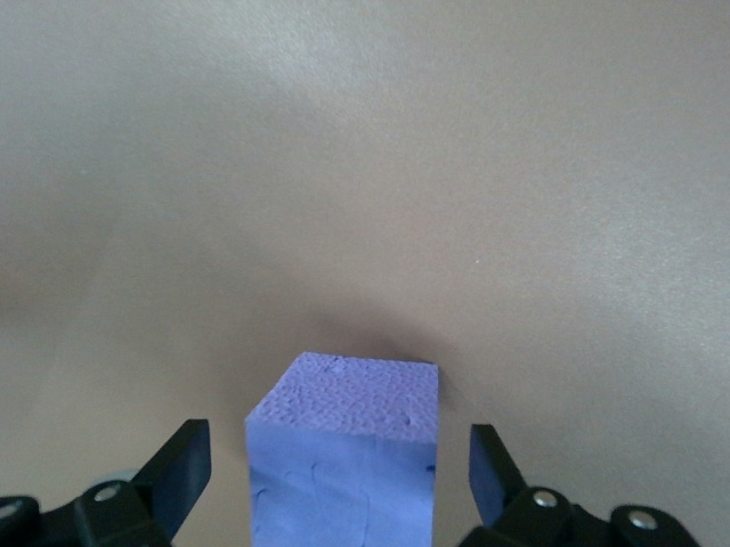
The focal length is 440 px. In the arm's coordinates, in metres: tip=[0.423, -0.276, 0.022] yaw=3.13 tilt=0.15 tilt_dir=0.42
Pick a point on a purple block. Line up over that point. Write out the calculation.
Purple block: pixel (346, 455)
Where the gripper would land: (340, 445)
Gap right in the image: about 0.009 m
Gap up in the image: about 0.016 m, after correcting for the viewing angle (in raw pixels, the point is below the landing spot)
Image right, in the arm's axes = (cos(yaw), sin(yaw)) = (cos(3.13), sin(3.13)) = (-1.000, 0.012)
Image up, in the arm's axes = (-sin(yaw), cos(yaw)) = (-0.012, -1.000)
Move = gap right * image right + gap up * image up = 0.009 * (-1.000, 0.012) + 0.016 * (-0.012, -1.000) = (-0.009, -0.016) m
New position = tip + move = (0.423, -0.276) + (-0.009, -0.016) = (0.414, -0.292) m
Length of the move = sqrt((-0.009)^2 + (-0.016)^2) = 0.018 m
Lined up to begin with (within 0.02 m)? 0.018 < 0.02, so yes
